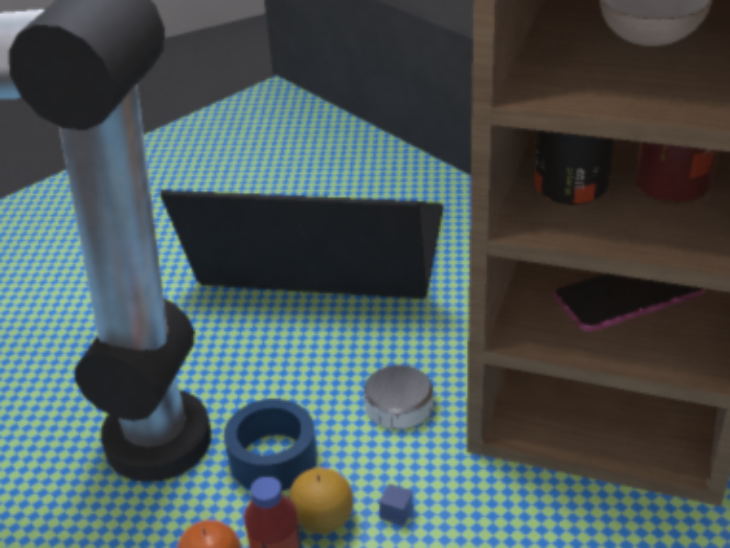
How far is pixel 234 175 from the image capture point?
5.729ft

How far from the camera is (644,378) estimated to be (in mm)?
1084

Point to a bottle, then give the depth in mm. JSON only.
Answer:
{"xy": [273, 535], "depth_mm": 1035}

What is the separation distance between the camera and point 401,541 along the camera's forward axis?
1.135 m

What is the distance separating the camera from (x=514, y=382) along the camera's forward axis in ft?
4.259

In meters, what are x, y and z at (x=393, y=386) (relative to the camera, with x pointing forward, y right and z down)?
(1.278, 0.035, 0.137)

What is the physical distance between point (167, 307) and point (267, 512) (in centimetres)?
28.1

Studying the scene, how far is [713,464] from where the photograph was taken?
1.120m

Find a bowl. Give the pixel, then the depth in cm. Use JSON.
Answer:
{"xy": [654, 2], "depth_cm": 106.1}

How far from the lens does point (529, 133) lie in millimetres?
1177

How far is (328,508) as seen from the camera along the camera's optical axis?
1108 millimetres

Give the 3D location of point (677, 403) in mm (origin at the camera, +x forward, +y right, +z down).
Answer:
(1256, 370, 154)

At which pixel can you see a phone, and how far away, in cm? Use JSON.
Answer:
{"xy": [617, 299], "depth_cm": 117.2}

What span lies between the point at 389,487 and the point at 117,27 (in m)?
0.569

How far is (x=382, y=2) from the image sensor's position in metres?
1.683
